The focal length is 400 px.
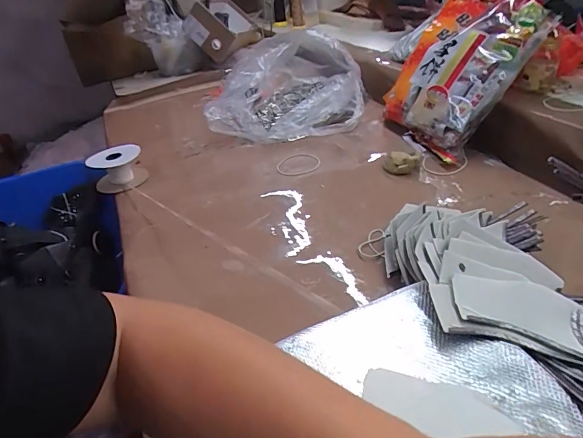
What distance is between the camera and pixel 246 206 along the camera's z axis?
2.126 ft

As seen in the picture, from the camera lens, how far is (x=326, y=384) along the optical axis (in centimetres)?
24.7

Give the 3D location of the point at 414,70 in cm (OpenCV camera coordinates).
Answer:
(22.4, -27.0, 72.5)

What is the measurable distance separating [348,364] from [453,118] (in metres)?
0.472

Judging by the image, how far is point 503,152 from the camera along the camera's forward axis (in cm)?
64.5

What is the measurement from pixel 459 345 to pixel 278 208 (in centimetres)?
33.1

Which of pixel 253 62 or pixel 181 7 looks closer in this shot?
pixel 253 62

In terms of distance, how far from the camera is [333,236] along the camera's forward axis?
545 millimetres

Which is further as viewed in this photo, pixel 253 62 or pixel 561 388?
pixel 253 62

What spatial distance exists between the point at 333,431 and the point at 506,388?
0.610ft

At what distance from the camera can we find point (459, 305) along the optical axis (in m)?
0.367

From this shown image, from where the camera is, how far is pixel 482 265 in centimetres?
40.2

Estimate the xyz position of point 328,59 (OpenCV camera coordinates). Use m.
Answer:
(0.086, -0.376, 0.940)

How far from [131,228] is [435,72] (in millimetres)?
575

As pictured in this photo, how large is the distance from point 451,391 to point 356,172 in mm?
435

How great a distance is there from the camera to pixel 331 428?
214 mm

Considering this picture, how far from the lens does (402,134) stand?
2.458 feet

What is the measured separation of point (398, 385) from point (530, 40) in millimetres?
564

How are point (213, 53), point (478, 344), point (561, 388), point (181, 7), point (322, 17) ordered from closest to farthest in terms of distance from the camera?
point (561, 388)
point (478, 344)
point (213, 53)
point (322, 17)
point (181, 7)

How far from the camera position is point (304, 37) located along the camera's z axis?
0.823 meters

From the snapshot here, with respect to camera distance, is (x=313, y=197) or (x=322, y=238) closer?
(x=322, y=238)

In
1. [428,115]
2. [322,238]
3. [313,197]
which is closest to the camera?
[322,238]

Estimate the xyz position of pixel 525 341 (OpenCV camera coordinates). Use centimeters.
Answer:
(20.5, 10.8, 35.0)
